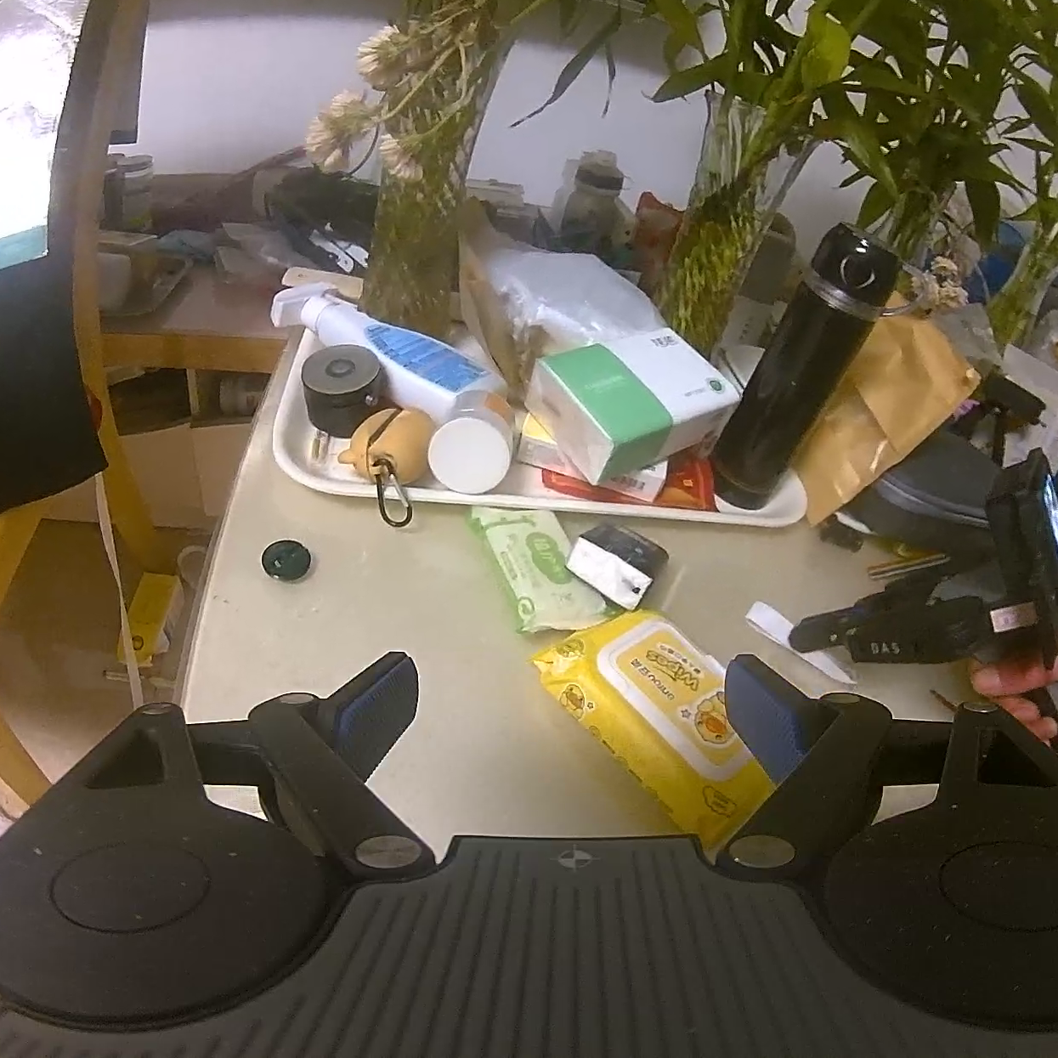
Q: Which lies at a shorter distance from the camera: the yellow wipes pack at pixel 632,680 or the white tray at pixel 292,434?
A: the yellow wipes pack
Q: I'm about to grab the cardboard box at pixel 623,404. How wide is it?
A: 9.6 cm
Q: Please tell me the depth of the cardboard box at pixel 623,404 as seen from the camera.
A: 41.6 cm
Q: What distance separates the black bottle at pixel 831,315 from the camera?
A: 39.8 cm
